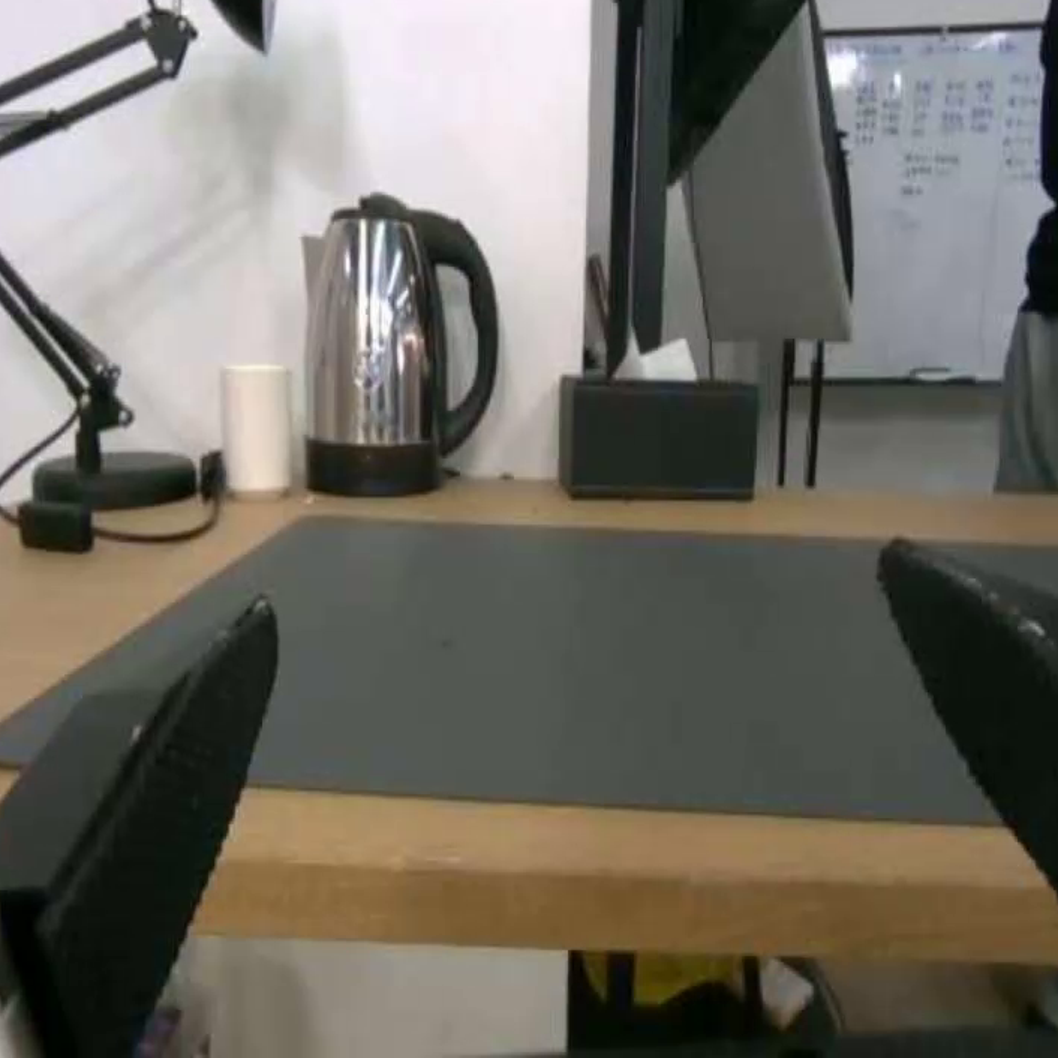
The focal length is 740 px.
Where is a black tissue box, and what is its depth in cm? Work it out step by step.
Position in the image: (636, 438)
Endpoints: (561, 437), (757, 442)
Size in the image = sqrt((757 - 561)^2 + (442 - 437)^2) = 196 px
Actual size ≈ 20.8 cm
Depth = focal length * actual size / size in the image = 740 * 20.8 / 196 = 78.5 cm
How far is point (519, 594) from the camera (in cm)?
46.5
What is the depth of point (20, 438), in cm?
92.3
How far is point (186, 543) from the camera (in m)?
0.569
